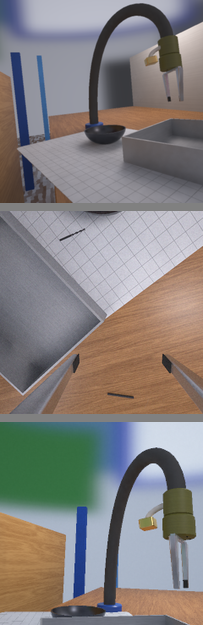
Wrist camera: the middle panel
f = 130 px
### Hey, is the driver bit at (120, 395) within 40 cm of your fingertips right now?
yes

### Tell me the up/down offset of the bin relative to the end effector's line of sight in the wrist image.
6.7 cm up

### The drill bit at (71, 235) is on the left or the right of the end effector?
left

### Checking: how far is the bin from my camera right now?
about 25.3 cm

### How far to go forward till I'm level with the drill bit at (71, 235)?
about 11.0 cm

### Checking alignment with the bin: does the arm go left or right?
left

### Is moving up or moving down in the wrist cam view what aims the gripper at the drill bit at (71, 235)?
up

